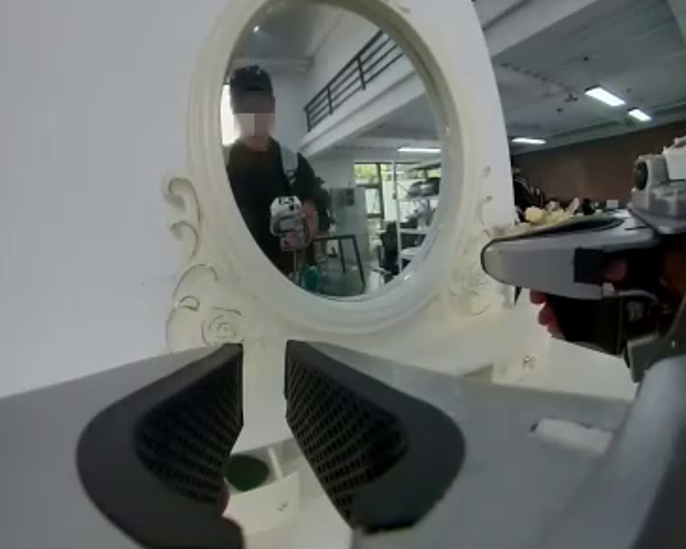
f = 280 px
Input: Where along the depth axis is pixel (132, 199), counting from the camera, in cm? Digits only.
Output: 30.4
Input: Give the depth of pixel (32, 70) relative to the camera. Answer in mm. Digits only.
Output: 182
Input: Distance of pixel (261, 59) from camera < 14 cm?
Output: no
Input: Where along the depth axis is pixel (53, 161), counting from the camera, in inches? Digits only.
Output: 9.5
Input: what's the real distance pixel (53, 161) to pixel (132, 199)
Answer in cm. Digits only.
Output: 13.9
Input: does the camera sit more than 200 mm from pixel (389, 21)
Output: yes
